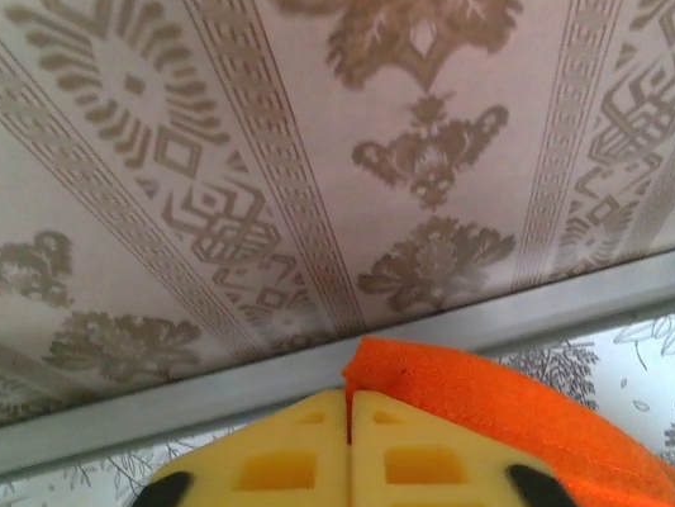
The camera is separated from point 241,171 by 14.3 centimeters.
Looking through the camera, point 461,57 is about 12.4 centimeters away.
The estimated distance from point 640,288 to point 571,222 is 4.8 centimeters.
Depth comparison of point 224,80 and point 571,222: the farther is point 571,222.
